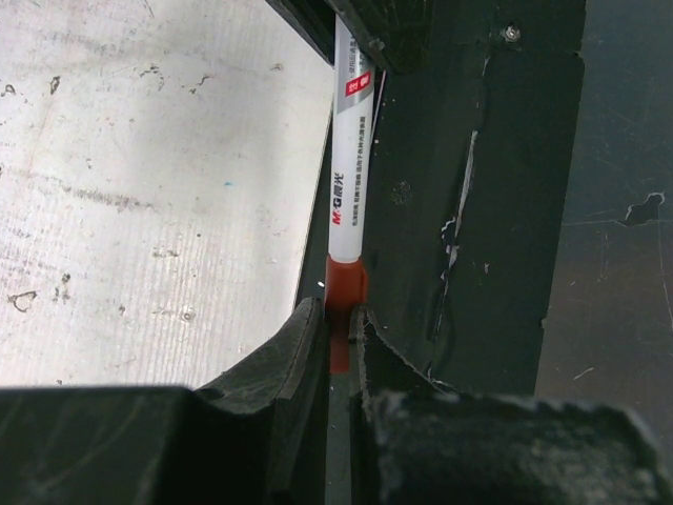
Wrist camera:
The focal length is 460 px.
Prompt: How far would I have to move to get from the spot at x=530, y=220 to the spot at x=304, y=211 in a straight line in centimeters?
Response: about 14.6 cm

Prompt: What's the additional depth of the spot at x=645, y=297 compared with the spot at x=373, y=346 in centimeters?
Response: about 19.8 cm

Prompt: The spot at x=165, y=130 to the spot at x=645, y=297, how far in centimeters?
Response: about 32.6 cm

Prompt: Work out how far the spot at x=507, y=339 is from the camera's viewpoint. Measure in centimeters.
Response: about 28.4 cm

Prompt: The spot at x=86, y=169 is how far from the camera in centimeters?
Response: about 26.1 cm

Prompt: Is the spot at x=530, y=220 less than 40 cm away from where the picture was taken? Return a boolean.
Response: true

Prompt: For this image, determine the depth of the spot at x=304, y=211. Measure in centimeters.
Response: about 27.5 cm

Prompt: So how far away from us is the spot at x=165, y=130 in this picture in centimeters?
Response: about 26.8 cm

